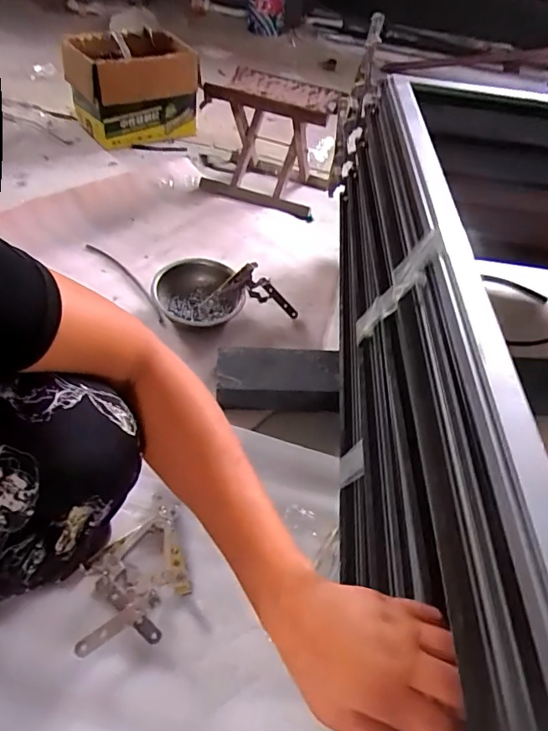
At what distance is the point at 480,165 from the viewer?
39.91 inches

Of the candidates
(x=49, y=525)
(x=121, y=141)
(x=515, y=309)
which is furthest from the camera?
(x=121, y=141)

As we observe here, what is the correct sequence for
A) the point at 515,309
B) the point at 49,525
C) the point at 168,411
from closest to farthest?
the point at 49,525 → the point at 168,411 → the point at 515,309

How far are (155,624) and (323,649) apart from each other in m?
0.366

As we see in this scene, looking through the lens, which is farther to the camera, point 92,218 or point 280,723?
point 92,218

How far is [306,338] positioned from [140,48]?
1024 mm

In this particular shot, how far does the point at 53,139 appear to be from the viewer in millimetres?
1539

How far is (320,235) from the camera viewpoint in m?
1.338

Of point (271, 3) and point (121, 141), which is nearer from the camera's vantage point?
point (121, 141)

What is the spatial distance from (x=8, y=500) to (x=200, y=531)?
0.464 m

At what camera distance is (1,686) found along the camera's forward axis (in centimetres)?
56.1

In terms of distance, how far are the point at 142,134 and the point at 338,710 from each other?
1551 millimetres

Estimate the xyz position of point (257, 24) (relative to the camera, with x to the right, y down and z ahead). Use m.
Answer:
(-0.080, -1.677, 2.477)

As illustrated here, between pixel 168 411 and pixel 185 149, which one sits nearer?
pixel 168 411

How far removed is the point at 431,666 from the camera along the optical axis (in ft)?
1.099

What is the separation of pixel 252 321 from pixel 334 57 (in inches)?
74.80

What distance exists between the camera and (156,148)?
1.539 metres

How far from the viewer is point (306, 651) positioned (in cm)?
34.5

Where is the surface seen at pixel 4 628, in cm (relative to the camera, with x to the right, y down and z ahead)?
(-31.8, 31.0, 59.4)

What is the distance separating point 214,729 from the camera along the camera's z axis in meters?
0.565

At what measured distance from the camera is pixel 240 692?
0.591 meters

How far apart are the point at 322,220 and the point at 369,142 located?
1.231 ft

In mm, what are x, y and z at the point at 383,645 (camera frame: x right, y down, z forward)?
(74, 188, 339)
